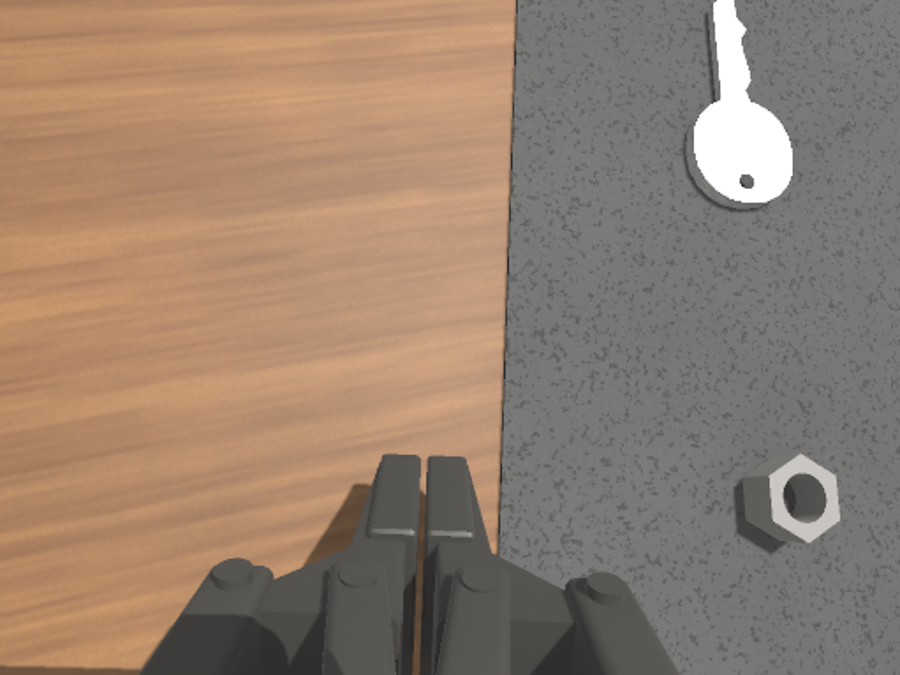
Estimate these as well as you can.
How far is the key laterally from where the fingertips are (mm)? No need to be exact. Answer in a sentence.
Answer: Relative to the jaws, the side-to-side position of the key is 73 mm to the right.
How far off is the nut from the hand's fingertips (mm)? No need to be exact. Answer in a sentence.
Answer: The separation between the fingertips and the nut measures 86 mm.
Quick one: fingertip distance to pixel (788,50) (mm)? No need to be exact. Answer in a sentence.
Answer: The gap between the jaw tips and pixel (788,50) is about 150 mm.
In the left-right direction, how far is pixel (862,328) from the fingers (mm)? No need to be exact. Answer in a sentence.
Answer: The TCP must translate sideways to align with pixel (862,328), by 104 mm to the right.
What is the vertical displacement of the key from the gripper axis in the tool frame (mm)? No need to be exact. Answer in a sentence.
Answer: In the tool frame, the up-or-down offset from the tool line to the key is 70 mm up.
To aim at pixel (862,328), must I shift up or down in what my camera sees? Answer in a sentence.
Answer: In the gripper's camera frame, the direction toward pixel (862,328) is up.
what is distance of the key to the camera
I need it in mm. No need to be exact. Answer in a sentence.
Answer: The distance between the lens and the key is 147 mm.
